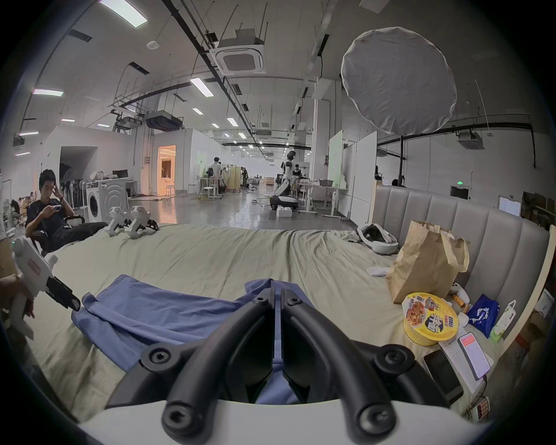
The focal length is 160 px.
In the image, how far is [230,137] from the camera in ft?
22.278

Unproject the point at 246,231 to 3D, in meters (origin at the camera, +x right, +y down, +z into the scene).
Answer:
(-0.186, 0.051, 0.963)

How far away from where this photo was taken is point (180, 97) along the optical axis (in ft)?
15.092

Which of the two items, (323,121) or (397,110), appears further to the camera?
(323,121)

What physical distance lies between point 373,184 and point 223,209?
148.02 inches

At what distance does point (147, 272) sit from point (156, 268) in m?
0.037

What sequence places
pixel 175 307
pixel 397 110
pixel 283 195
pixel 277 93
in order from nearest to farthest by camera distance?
pixel 175 307
pixel 397 110
pixel 283 195
pixel 277 93

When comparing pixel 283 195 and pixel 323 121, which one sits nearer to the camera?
pixel 283 195

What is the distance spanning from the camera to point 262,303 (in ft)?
0.279

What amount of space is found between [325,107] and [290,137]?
2.161 meters

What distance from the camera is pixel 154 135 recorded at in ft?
17.755

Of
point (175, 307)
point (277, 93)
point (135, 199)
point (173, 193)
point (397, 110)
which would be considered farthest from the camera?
point (173, 193)

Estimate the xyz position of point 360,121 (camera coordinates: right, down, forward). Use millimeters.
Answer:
(3538, -4344, 5628)

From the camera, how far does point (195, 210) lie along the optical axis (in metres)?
3.885

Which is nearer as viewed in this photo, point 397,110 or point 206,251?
point 206,251

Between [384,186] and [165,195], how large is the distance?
23.835 ft

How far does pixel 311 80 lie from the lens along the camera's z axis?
14.512ft

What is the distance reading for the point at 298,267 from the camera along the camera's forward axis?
0.599m

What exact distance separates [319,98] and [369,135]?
276.0 cm

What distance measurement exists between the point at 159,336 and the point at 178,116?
316.39 inches

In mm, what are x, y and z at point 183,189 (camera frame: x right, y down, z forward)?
(-3980, -1419, 6134)

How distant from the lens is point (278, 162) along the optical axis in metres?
6.756

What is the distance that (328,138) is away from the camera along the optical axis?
5316 millimetres
